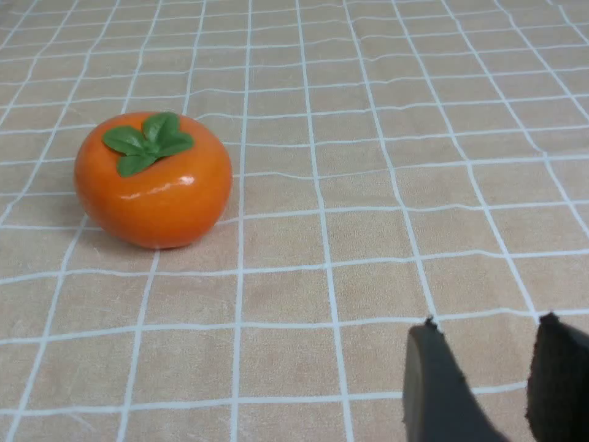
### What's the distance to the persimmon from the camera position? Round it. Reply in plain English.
The camera is 28 centimetres from the persimmon.

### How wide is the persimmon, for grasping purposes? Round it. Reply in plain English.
I'd estimate 8 centimetres.

